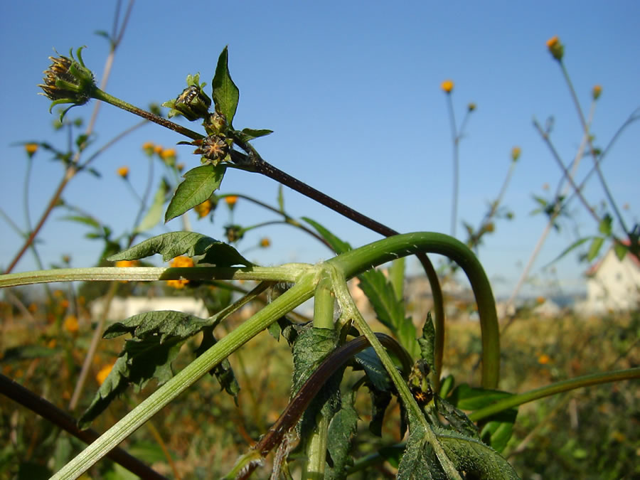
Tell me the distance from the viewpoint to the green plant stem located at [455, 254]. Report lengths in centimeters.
20.2 centimeters
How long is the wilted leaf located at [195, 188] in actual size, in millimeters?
17 millimeters
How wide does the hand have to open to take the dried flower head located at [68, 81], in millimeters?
12 millimeters
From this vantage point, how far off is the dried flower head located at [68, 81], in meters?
0.187 meters
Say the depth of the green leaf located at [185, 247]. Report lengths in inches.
7.4 inches
